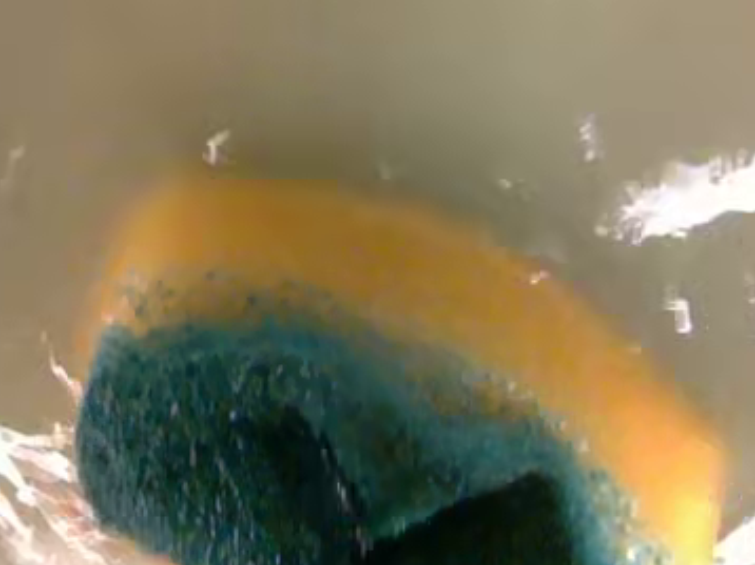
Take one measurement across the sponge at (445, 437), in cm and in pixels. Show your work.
Real span: about 8.6 cm
Endpoints: (96, 358), (715, 498)
Span in pixels = sqrt((715 - 96)^2 + (498 - 358)^2) = 635 px
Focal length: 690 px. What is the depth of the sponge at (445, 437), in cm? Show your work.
Distance from the camera = focal length * real span / span in pixels = 690 * 8.6 / 635 = 9.3 cm
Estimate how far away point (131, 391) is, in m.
0.09
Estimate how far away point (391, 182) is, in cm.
8.0
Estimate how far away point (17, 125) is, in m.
0.08
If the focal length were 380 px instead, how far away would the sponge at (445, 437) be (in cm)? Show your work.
Distance from the camera = focal length * real span / span in pixels = 380 * 8.6 / 635 = 5.1 cm
